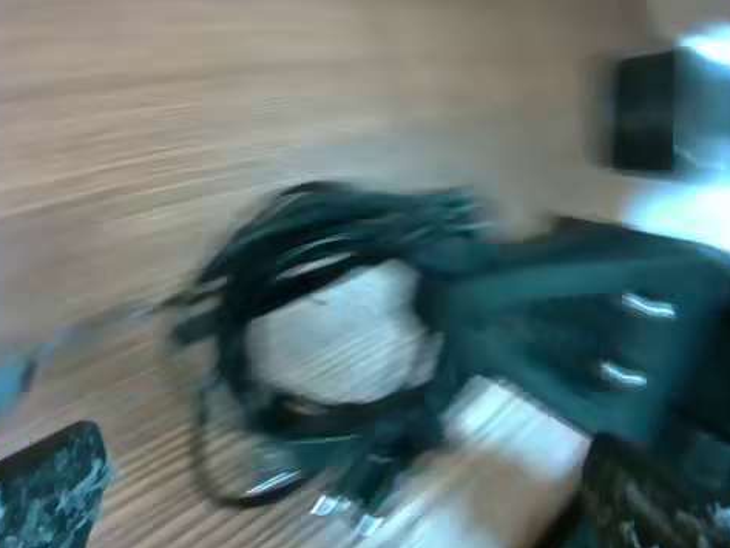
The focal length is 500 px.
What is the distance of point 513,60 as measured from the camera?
498 millimetres

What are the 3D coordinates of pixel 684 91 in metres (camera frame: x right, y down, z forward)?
(0.099, -0.056, 0.156)

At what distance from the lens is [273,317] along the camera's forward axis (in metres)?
0.29

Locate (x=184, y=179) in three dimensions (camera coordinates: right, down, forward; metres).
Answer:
(-0.101, -0.053, 0.277)

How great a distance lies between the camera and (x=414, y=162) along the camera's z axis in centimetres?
39.0

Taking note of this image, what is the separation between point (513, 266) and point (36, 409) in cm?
21.3

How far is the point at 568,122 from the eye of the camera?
54.4 cm

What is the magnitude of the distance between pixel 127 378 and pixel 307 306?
111mm

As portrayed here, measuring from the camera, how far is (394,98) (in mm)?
388

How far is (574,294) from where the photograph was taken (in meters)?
0.14

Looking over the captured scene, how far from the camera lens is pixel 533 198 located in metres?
0.48

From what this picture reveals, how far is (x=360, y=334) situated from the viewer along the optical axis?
0.33 m

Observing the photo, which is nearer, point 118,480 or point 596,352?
point 596,352

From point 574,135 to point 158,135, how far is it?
1.456 feet

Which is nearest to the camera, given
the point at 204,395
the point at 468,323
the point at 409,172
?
the point at 468,323

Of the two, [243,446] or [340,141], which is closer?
[243,446]

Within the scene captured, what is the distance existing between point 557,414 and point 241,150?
0.23m

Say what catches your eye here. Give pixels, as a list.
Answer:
- cables (318, 331)
